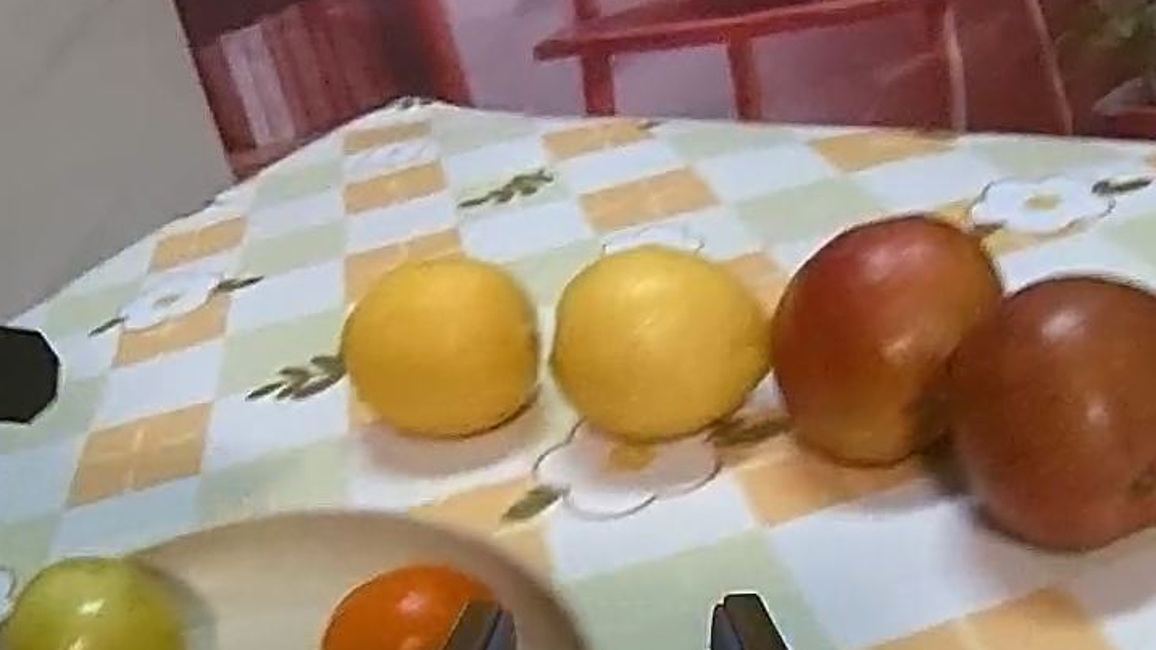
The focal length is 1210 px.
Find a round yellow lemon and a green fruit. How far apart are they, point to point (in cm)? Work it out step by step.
Round yellow lemon: pixel (661, 341), depth ≈ 33.0 cm
Green fruit: pixel (97, 625), depth ≈ 26.2 cm
Gap across the image ≈ 15.1 cm
Depth gap = 33.0 - 26.2 = 6.8 cm
Straight-line distance = √(gap across the image² + depth gap²) = √(15.1² + 6.8²) = 16.6 cm
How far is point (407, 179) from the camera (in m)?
0.627
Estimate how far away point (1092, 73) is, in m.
1.046
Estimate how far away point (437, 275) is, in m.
0.371
